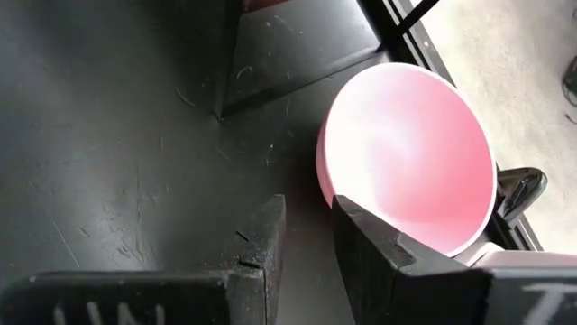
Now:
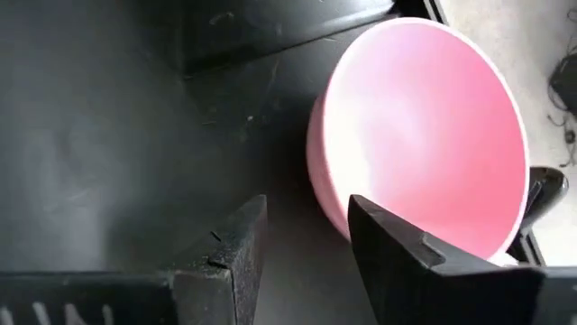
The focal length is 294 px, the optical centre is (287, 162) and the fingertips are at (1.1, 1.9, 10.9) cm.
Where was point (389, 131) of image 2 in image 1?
[384, 147]
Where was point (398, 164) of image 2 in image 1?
[395, 173]
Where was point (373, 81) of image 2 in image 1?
[366, 111]
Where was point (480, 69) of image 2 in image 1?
[450, 96]
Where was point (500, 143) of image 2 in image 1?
[473, 153]
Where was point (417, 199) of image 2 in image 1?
[412, 201]
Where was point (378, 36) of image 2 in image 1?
[366, 77]
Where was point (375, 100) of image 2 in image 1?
[370, 125]
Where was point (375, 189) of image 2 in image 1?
[377, 194]
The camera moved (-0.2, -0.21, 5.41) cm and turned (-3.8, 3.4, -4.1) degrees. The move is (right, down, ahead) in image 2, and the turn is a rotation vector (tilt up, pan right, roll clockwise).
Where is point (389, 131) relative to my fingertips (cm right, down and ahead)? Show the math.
Match in image 1: (384, 147)
Lens distortion: small
With the camera's turn undone = (384, 147) rotated by (3.8, -3.4, 4.1) degrees = (367, 134)
Parallax in x = 367 - 389 = -22 px
Pixels from centre = 367 - 287 = 80 px
Depth = (focal length * move right - pixels from centre * move ahead) / parallax = (294 * (-0.2) - 80 * 5.41) / (-22) = (-58.8 - 432.8) / (-22) = -491.6 / (-22) = 22.3 cm
Right of the camera = (x - centre x) * depth / focal length = (389 - 287) * 22.3 / 294 = 7.7 cm
Down from the camera = (y - centre y) * depth / focal length = (131 - 162) * 22.3 / 294 = -2.4 cm
Offset = (right, down, depth) - fingertips = (7.7, -2.4, 22.3) - (1.1, 1.9, 10.9) = (6.6, -4.3, 11.4) cm
Between the fingers? no
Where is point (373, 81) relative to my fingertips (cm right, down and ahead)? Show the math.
Match in image 1: (366, 111)
Lens distortion: small
With the camera's turn undone = (366, 111) rotated by (3.8, -3.4, 4.1) degrees = (353, 97)
Parallax in x = 353 - 373 = -20 px
Pixels from centre = 353 - 287 = 66 px
Depth = (focal length * move right - pixels from centre * move ahead) / parallax = (294 * (-0.2) - 66 * 5.41) / (-20) = (-58.8 - 357.06) / (-20) = -415.86 / (-20) = 20.8 cm
Right of the camera = (x - centre x) * depth / focal length = (373 - 287) * 20.8 / 294 = 6.1 cm
Down from the camera = (y - centre y) * depth / focal length = (81 - 162) * 20.8 / 294 = -5.7 cm
Offset = (right, down, depth) - fingertips = (6.1, -5.7, 20.8) - (1.1, 1.9, 10.9) = (5.0, -7.6, 9.9) cm
Between the fingers? no
